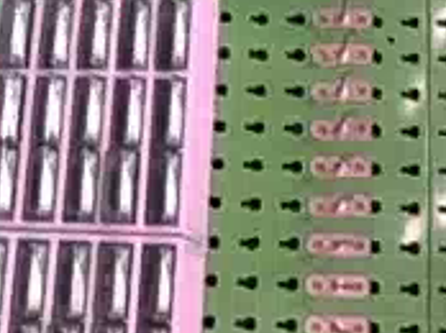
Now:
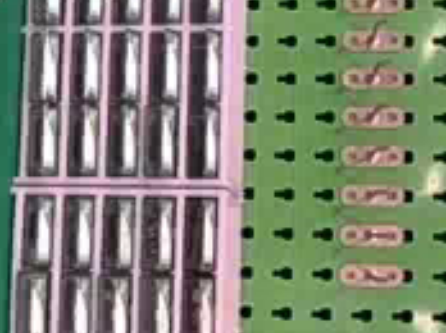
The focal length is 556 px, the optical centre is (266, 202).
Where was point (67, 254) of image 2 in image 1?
[18, 301]
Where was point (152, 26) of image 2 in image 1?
[116, 72]
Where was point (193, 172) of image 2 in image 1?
[152, 219]
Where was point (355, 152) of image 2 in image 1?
[321, 202]
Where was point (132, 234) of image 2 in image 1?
[85, 281]
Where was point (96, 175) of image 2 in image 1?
[52, 219]
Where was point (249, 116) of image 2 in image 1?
[216, 164]
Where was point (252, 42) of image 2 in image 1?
[222, 90]
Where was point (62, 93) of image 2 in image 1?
[23, 134]
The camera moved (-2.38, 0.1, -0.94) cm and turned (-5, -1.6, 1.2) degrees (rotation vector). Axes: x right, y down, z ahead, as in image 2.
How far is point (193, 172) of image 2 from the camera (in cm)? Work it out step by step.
In image 1: (152, 219)
Lens distortion: small
Without the rotation = (152, 219) rotated by (5, 1.6, -1.2) degrees = (168, 173)
Disparity in x = 168 - 193 = -25 px
Pixels from centre = 168 - 266 = -98 px
Depth = (focal length * move right - pixels from centre * move ahead) / disparity = (556 * (-2.38) - (-98) * (-0.94)) / (-25) = (-1323.28 - 92.12) / (-25) = -1415.4 / (-25) = 56.6 cm
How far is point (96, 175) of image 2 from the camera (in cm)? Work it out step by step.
In image 1: (52, 219)
Lens distortion: small
Without the rotation = (52, 219) rotated by (5, 1.6, -1.2) degrees = (69, 175)
Disparity in x = 69 - 96 = -27 px
Pixels from centre = 69 - 266 = -197 px
Depth = (focal length * move right - pixels from centre * move ahead) / disparity = (556 * (-2.38) - (-197) * (-0.94)) / (-27) = (-1323.28 - 185.18) / (-27) = -1508.46 / (-27) = 55.9 cm
